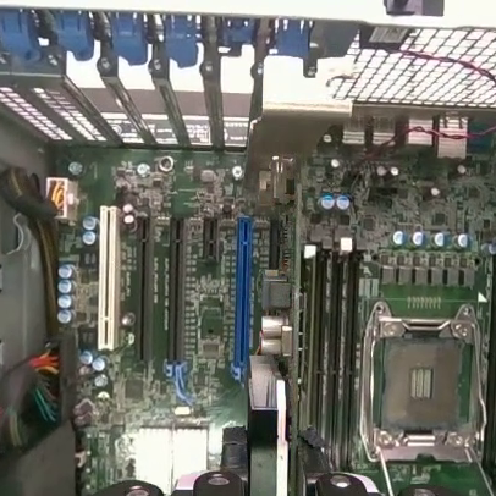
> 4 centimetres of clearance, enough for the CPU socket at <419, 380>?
No.
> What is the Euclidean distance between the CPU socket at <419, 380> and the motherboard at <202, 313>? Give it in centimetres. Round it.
14
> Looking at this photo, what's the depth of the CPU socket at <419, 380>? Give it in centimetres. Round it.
31
